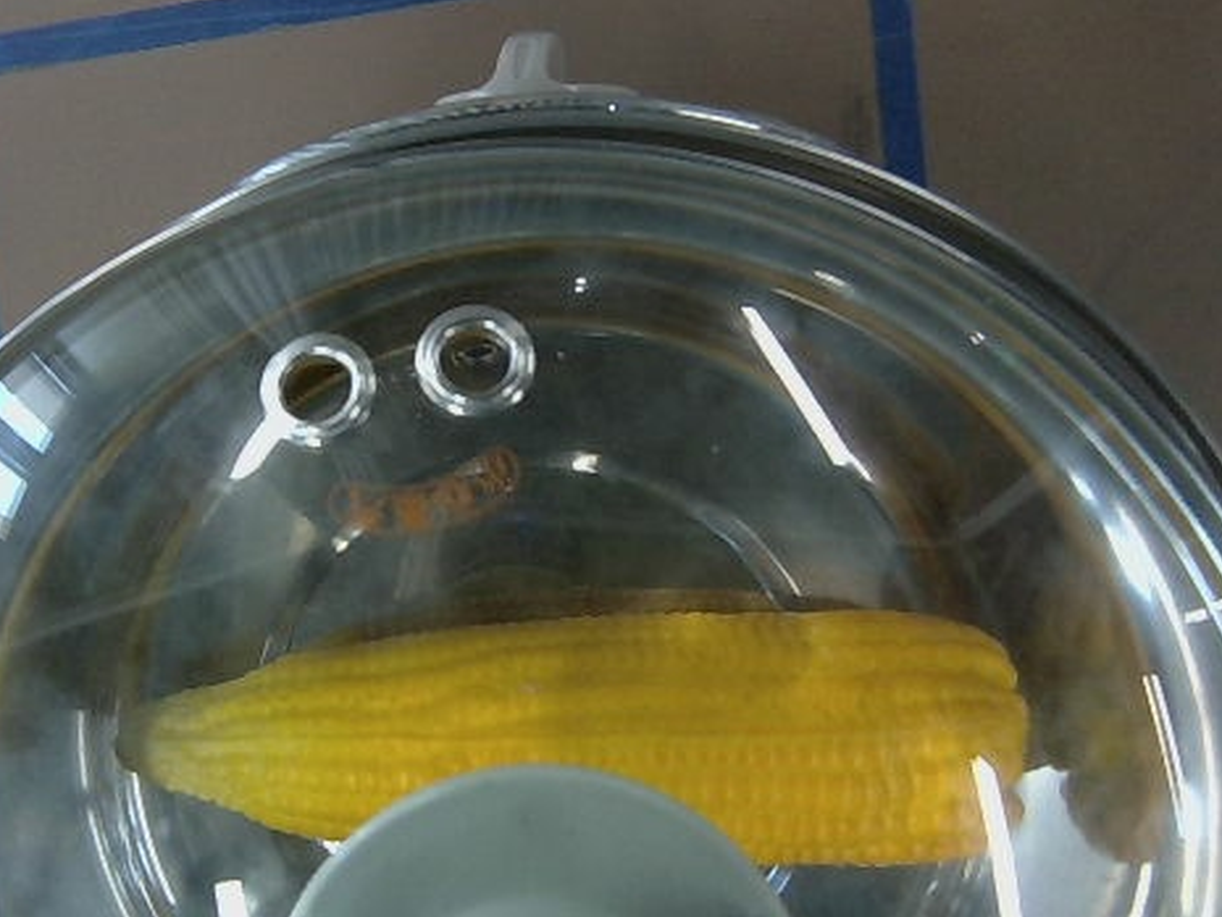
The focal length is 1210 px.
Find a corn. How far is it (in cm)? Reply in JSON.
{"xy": [821, 737], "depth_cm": 22.3}
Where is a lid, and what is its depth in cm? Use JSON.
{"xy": [605, 358], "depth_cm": 22.9}
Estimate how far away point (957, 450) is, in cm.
20.6
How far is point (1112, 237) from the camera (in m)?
0.304
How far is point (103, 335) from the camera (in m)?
0.186
